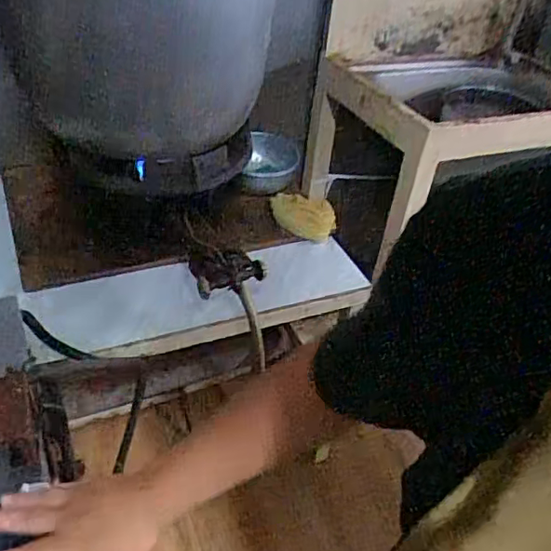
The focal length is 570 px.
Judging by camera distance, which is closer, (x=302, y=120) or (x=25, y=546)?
(x=25, y=546)

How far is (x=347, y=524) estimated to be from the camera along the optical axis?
1038 mm

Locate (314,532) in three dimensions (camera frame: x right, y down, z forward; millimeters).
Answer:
(70, 468, 1027)

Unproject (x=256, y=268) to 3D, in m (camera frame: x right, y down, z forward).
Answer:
(-0.034, -0.012, 1.016)

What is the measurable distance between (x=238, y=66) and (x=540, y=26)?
0.951 meters

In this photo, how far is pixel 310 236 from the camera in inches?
50.72

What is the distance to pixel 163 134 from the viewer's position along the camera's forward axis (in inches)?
48.13

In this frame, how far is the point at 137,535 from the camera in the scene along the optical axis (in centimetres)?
47.0

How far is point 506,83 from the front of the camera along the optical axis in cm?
162.3

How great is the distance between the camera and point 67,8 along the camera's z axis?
884 millimetres

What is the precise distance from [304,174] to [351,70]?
1.017 ft

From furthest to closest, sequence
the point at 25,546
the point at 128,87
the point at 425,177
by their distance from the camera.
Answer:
the point at 425,177 > the point at 128,87 > the point at 25,546

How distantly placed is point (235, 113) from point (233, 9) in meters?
0.336

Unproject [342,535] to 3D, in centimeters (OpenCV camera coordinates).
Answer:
(12.4, 47.6, 103.4)

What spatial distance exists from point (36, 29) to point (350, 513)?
98.2 cm

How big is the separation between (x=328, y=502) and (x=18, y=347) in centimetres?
60.0

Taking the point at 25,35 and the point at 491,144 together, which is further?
the point at 491,144

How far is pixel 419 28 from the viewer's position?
159.9 centimetres

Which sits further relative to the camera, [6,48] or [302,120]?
[302,120]

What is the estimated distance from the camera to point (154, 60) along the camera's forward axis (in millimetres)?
1041

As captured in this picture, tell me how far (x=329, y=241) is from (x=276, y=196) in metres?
0.169

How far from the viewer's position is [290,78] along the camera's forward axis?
142.3 centimetres

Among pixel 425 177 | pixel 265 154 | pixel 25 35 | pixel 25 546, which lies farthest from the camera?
pixel 265 154
